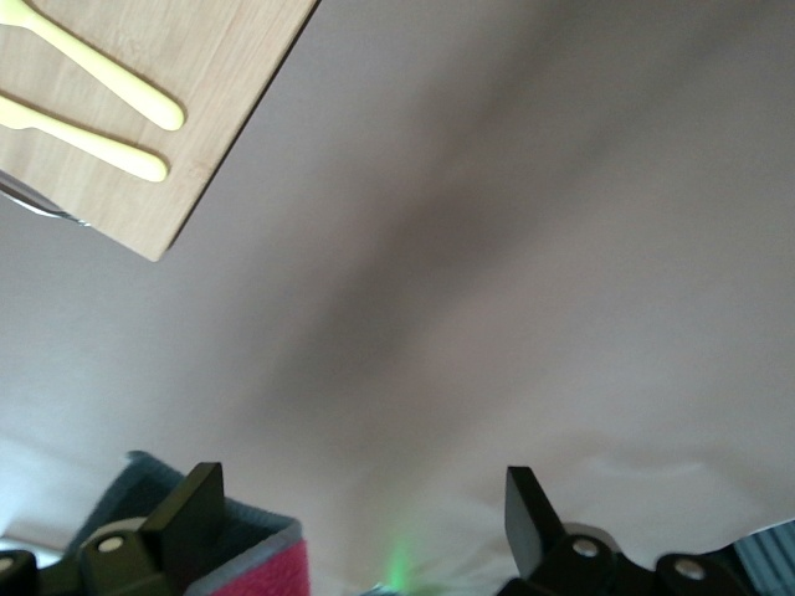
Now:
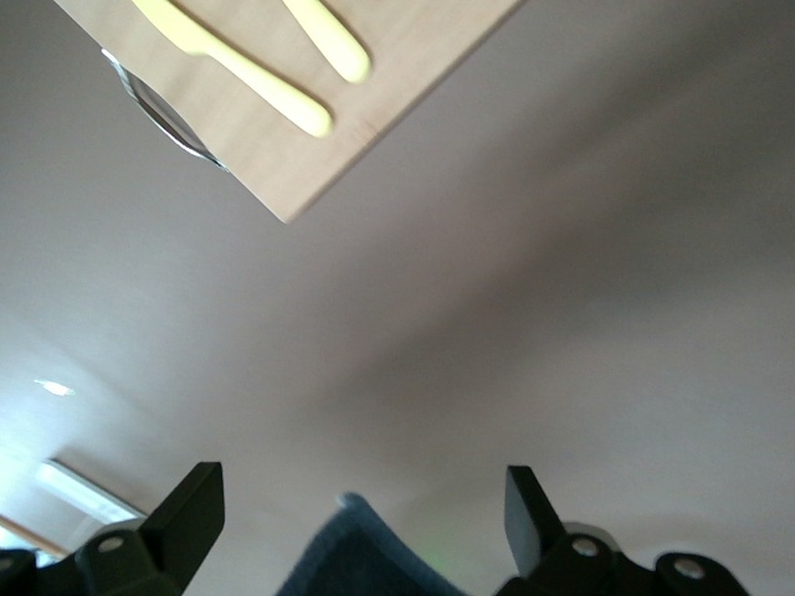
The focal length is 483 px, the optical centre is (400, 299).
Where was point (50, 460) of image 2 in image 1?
[1, 537]
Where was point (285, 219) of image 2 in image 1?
[153, 257]
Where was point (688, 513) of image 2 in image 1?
[580, 433]
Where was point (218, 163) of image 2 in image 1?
[78, 221]
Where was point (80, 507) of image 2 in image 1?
hidden
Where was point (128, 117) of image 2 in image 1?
out of view
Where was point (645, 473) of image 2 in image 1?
[533, 408]
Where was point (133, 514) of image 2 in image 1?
hidden
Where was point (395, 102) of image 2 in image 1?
[216, 140]
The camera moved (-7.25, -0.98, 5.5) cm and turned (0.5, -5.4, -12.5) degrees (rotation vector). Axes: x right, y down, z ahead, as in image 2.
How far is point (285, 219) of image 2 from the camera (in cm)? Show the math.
Match in image 1: (153, 257)
Lens distortion: small
Without the rotation = (153, 257) rotated by (-0.5, 5.4, 12.5) degrees = (221, 217)
Disparity in x = 221 − 285 = -64 px
Pixels from centre = 221 − 400 = -179 px
Depth = (focal length × move right − pixels from centre × move ahead) ÷ disparity = (483 × (-7.25) − (-179) × 5.5) ÷ (-64) = (-3501.75 − (-984.5)) ÷ (-64) = -2517.25 ÷ (-64) = 39.3 cm
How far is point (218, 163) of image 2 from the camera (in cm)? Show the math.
Match in image 1: (78, 221)
Lens distortion: small
Without the rotation = (78, 221) rotated by (-0.5, 5.4, 12.5) degrees = (162, 170)
Disparity in x = 162 − 218 = -56 px
Pixels from centre = 162 − 400 = -238 px
Depth = (focal length × move right − pixels from centre × move ahead) ÷ disparity = (483 × (-7.25) − (-238) × 5.5) ÷ (-56) = (-3501.75 − (-1309)) ÷ (-56) = -2192.75 ÷ (-56) = 39.2 cm
